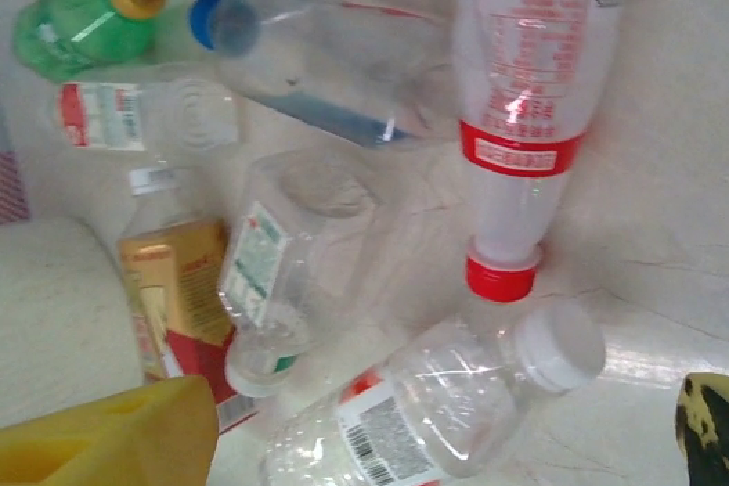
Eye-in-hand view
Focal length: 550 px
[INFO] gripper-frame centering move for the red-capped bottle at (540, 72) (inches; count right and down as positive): 1.2, -1.3
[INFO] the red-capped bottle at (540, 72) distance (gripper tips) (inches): 4.2
